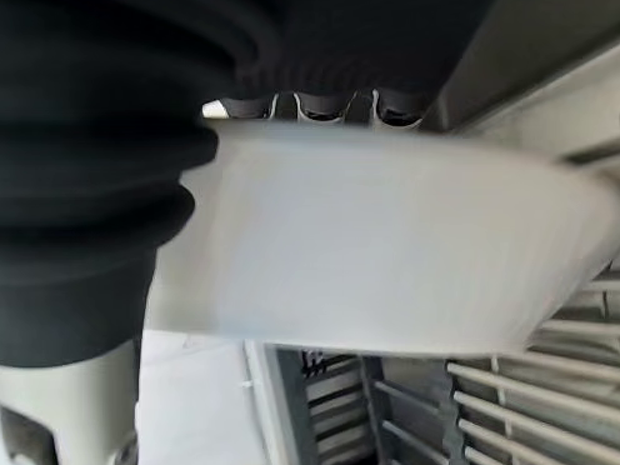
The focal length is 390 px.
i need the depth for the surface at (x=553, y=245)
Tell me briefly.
Maybe 0.110 meters.
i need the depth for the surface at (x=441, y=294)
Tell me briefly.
Maybe 0.109 meters.
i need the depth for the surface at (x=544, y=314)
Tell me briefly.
Maybe 0.120 meters.
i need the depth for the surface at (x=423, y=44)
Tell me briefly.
Maybe 0.077 meters.
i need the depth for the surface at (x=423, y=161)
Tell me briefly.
Maybe 0.097 meters.
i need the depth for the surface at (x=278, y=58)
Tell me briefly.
Maybe 0.071 meters.
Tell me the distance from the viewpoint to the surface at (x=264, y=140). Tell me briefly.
0.086 meters, roughly.
